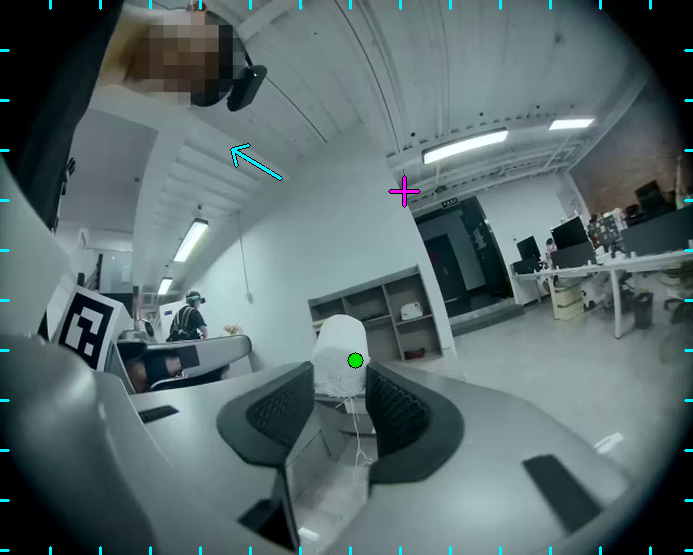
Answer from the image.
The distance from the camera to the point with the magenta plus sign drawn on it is 238 cm.
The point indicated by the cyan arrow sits 111 cm from the camera.
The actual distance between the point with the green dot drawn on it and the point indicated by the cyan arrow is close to 198 cm.
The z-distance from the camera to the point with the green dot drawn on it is 10 cm.
